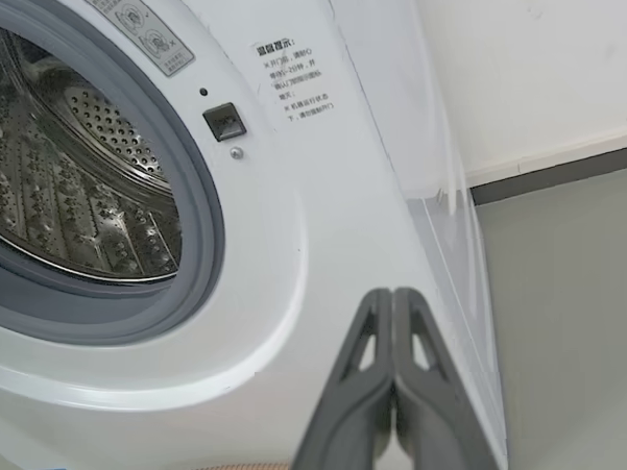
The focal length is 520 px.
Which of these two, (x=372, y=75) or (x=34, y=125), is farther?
(x=34, y=125)

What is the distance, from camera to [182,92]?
0.358m

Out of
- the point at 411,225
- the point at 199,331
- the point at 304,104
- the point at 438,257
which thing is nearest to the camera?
the point at 304,104

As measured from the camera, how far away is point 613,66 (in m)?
0.812

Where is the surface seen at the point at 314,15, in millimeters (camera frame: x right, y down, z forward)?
(1, -120, 292)

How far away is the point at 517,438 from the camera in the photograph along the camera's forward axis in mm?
591

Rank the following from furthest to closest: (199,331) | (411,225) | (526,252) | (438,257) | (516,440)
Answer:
(526,252) → (516,440) → (199,331) → (438,257) → (411,225)

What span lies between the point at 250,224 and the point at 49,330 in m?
0.269

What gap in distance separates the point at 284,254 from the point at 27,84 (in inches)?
22.89

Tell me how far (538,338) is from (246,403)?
0.430m

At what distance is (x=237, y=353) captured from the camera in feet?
1.665

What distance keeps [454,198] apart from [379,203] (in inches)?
12.08

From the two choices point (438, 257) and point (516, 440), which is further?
point (516, 440)

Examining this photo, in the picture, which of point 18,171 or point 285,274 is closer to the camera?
point 285,274

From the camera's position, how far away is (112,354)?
54.9 cm

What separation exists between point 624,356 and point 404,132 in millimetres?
454

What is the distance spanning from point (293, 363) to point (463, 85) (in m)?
0.641

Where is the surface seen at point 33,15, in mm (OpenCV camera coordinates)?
(-169, -133, 343)

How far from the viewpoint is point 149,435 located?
1.943 feet

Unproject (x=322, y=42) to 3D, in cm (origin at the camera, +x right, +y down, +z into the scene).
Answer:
(0.6, -10.9, 30.0)

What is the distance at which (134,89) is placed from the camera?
0.361 m

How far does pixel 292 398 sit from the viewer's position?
50.4 cm

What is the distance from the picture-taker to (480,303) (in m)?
0.634
